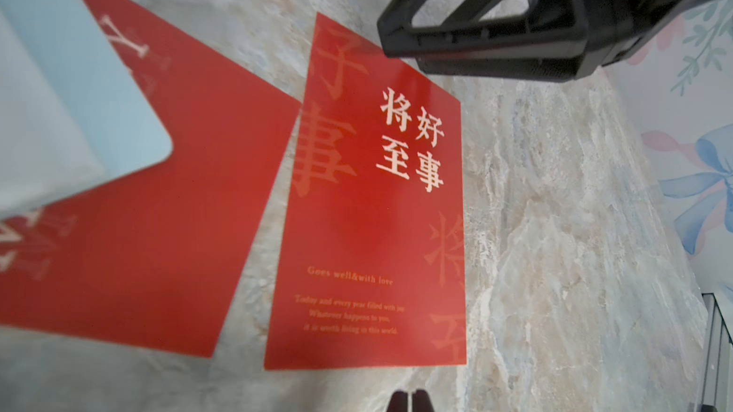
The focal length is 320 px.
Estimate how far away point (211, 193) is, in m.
0.10
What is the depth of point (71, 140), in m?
0.08
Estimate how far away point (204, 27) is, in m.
0.12
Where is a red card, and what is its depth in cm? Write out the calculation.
Position in the image: (368, 297)
Edge pixels: (361, 37), (365, 366)
Size in the image = sqrt((365 - 361)^2 + (366 - 37)^2) = 329 px
Real size: about 14.5 cm
Depth = focal length * real size / size in the image = 320 * 14.5 / 329 = 14.1 cm
